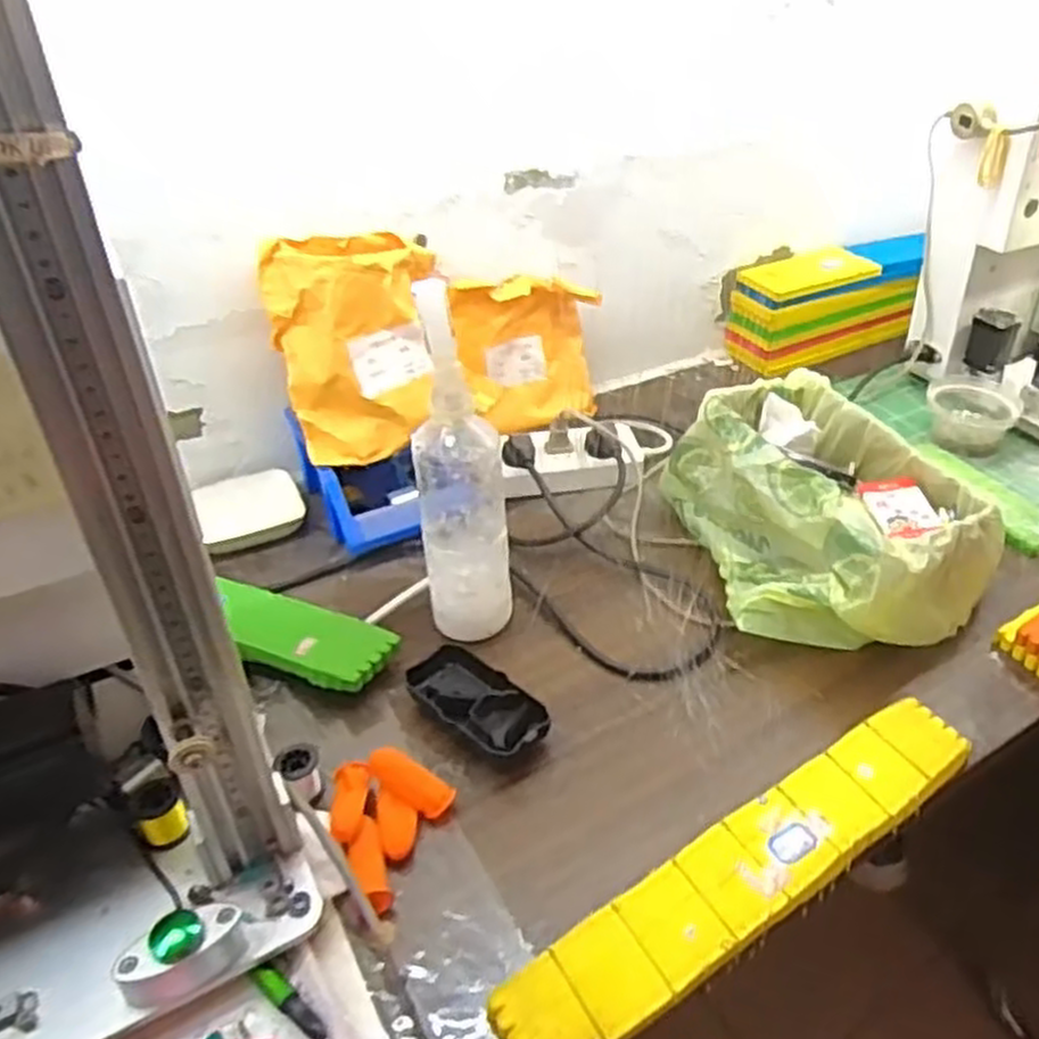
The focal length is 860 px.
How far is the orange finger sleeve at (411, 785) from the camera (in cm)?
56.0
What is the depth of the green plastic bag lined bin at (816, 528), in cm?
74.2
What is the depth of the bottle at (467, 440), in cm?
62.6
